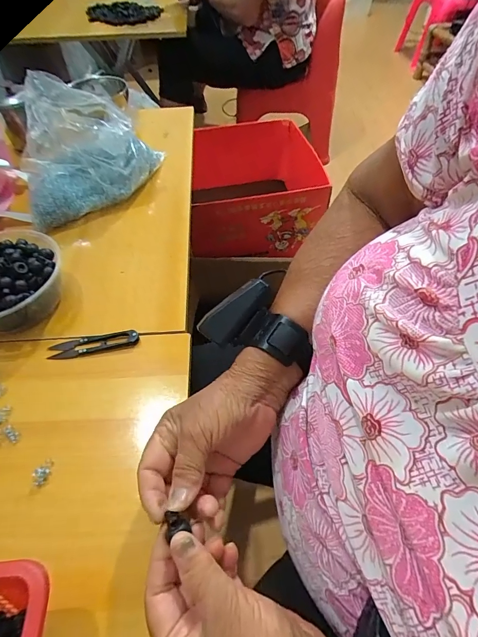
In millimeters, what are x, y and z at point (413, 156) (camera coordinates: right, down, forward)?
(111, -103, 228)

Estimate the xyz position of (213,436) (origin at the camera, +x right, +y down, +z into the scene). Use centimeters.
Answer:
(-1.9, 8.8, 26.7)

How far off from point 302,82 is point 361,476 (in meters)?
1.538

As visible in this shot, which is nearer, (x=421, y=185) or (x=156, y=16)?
(x=421, y=185)

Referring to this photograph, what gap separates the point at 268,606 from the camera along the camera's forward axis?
217 millimetres

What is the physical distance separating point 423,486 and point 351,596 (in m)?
0.126

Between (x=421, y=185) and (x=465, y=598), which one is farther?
(x=421, y=185)

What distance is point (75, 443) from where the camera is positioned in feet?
1.158

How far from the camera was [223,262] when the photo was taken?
880 mm

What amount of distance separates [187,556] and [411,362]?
0.188 m

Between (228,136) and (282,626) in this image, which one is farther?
(228,136)

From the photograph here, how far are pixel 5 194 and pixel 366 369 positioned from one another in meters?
0.660

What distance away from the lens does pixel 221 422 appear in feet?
0.887

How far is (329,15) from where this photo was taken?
49.16 inches

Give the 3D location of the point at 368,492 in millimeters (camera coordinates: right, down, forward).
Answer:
(68, 91, 188)

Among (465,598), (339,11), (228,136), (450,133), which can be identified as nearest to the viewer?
(465,598)

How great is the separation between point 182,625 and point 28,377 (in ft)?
0.958

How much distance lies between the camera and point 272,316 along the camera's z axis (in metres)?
0.310

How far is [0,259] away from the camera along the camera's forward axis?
0.410 m

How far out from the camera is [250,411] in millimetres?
285

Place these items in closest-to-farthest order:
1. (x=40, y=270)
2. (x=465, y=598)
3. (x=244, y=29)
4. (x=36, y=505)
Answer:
(x=465, y=598)
(x=36, y=505)
(x=40, y=270)
(x=244, y=29)

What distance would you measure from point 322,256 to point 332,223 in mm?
33

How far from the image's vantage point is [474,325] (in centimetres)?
14.8
